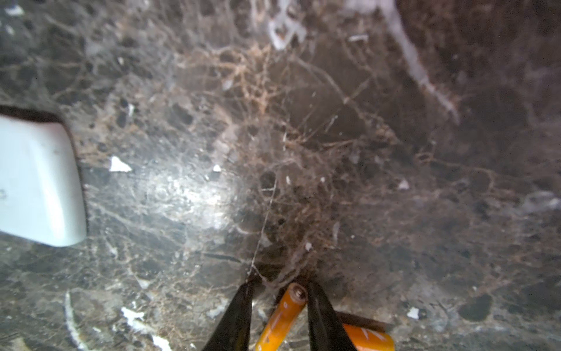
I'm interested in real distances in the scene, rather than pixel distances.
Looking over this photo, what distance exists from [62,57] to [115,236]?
6.5cm

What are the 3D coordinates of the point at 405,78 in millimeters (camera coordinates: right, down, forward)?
(42, -32, 64)

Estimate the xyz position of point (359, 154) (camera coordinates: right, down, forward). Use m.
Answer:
(0.030, -0.010, 0.073)

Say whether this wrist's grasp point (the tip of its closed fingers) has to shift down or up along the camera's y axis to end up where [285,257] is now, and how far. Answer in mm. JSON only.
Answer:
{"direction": "up", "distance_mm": 19}

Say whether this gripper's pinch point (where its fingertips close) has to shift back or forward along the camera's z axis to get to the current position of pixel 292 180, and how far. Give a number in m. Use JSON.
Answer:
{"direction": "back", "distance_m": 0.017}

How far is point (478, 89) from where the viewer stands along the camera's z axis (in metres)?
0.065

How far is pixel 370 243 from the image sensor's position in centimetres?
8.6

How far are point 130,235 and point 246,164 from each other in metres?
0.062

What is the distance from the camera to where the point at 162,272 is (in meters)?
0.095

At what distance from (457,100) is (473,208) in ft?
0.138

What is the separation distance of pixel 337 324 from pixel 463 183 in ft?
0.226

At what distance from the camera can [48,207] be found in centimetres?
7.6

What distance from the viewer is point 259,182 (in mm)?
78

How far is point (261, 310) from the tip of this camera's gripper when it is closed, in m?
0.015

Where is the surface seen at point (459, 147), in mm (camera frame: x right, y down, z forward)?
(66, -12, 71)

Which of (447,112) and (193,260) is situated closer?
(447,112)

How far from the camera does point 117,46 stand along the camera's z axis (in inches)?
2.49

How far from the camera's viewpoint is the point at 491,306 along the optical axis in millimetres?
96

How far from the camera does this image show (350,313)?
0.100 m

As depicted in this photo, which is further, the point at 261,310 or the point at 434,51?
the point at 261,310

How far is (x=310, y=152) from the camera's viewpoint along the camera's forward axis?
2.89 inches

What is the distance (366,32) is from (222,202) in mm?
74

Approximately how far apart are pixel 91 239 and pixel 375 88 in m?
0.131

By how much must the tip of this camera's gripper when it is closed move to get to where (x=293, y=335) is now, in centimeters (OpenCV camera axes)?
(1.0, 2.8, 1.3)

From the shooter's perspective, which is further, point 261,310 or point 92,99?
point 261,310
